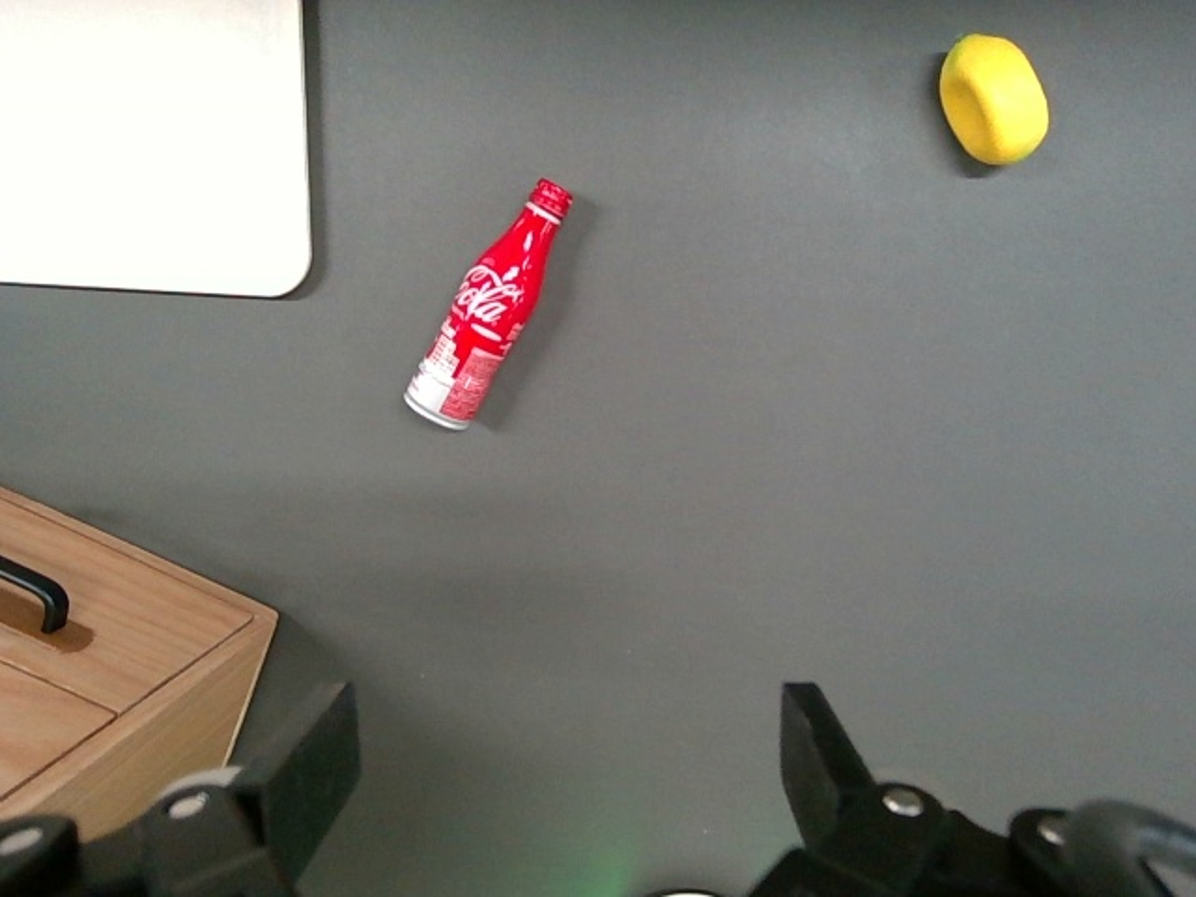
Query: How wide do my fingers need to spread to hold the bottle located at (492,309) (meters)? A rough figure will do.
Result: 0.05
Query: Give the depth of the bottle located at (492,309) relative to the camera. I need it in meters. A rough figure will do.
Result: 0.51
